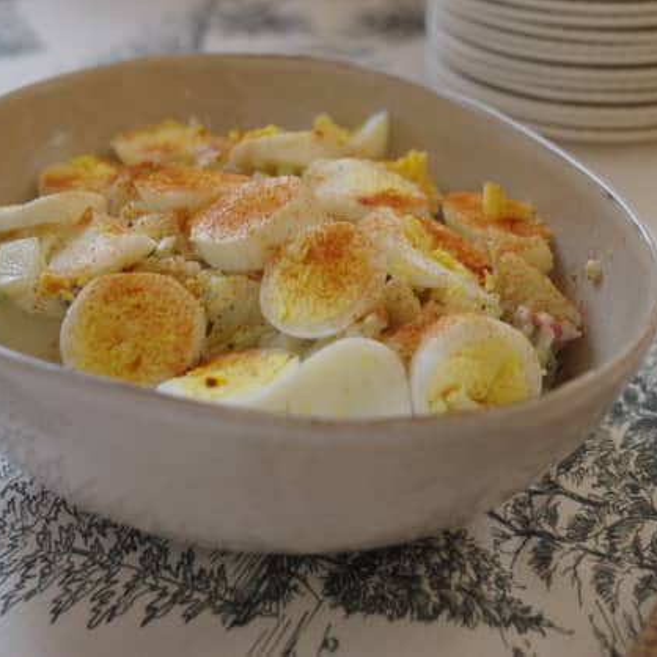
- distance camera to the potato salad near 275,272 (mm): 591
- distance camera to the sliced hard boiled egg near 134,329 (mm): 572
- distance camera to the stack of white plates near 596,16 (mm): 773
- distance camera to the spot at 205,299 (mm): 597
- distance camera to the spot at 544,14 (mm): 779
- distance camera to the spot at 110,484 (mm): 539
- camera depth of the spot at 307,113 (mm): 722
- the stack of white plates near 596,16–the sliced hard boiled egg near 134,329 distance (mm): 291
